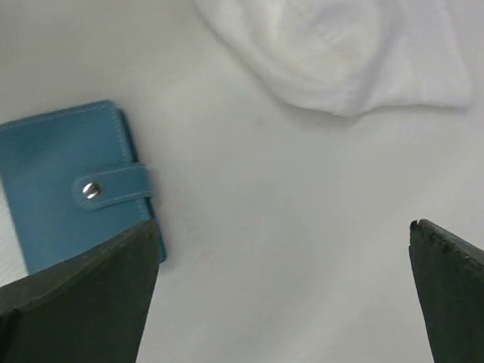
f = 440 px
L/R of the card holder at pixel 72,172 w.r.t. gripper: left
L/R of the white cloth at pixel 320,3 w.r.t. gripper: right
gripper approach distance the card holder at pixel 72,172: 0.082 m
forward distance from fingertips along the tool axis to the white cloth at pixel 320,3: 0.197 m
